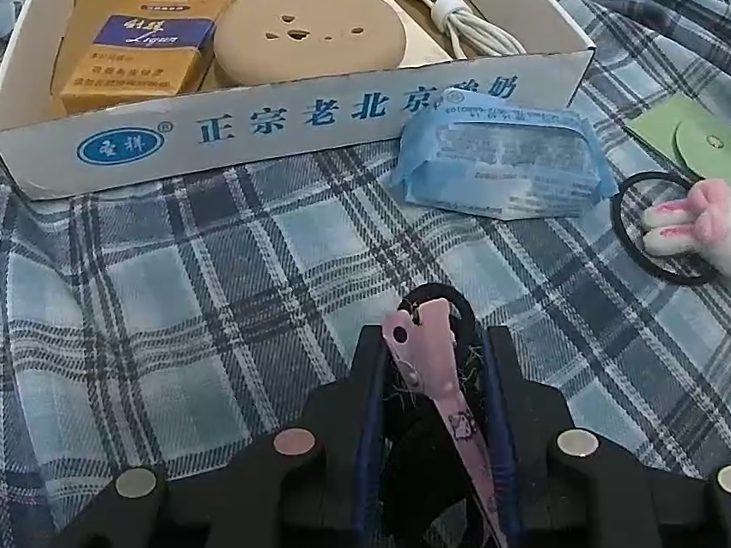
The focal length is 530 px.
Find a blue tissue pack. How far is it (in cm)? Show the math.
Position in the image: (475, 155)
Endpoints: (497, 217), (517, 107)
Span in the image = √((517 − 497)² + (217 − 107)²) = 112 px
Actual span ≈ 4.0 cm
Depth = focal length × actual span / span in the image = 530 × 4.0 / 112 = 18.9 cm
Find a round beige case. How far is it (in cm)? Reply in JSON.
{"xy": [298, 27], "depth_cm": 20.7}
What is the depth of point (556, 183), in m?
0.188
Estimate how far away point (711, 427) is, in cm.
14.6
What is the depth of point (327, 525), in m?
0.065
